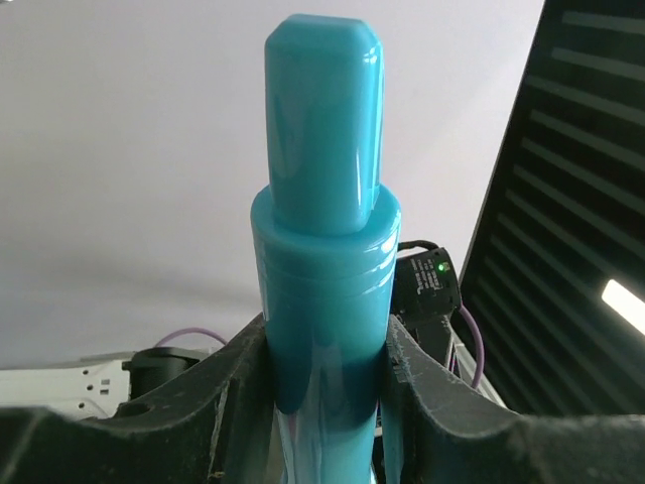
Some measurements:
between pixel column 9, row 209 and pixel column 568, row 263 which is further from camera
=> pixel column 568, row 263
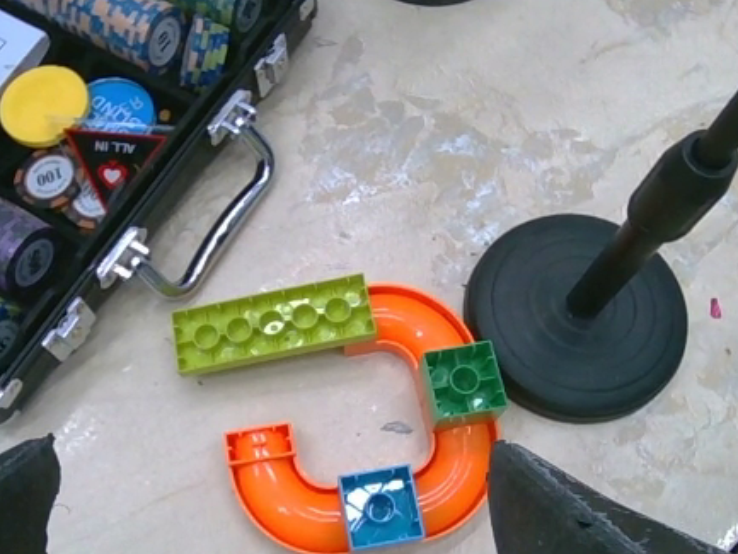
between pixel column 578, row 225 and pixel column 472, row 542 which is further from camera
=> pixel column 578, row 225
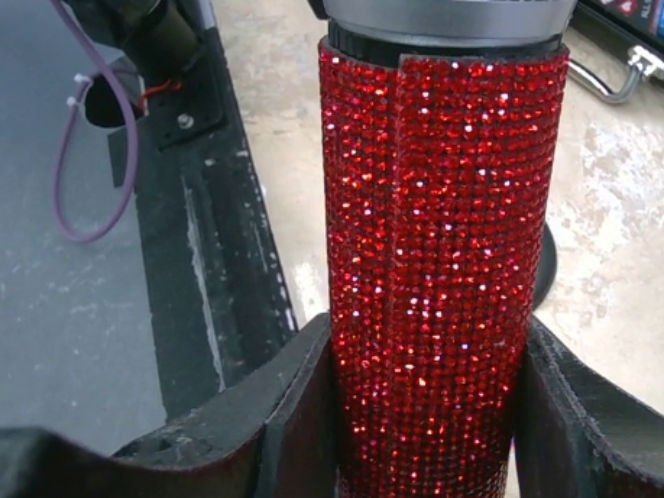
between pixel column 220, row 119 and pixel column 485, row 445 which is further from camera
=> pixel column 220, row 119
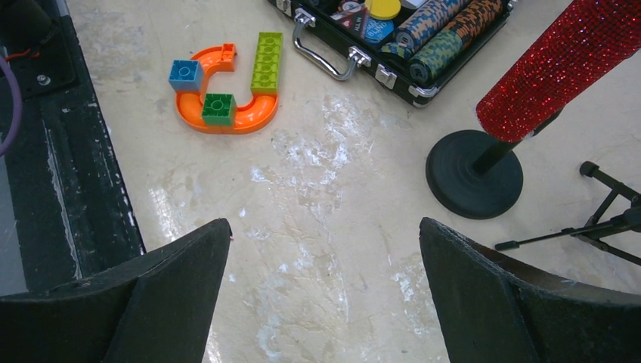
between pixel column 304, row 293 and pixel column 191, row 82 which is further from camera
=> pixel column 191, row 82
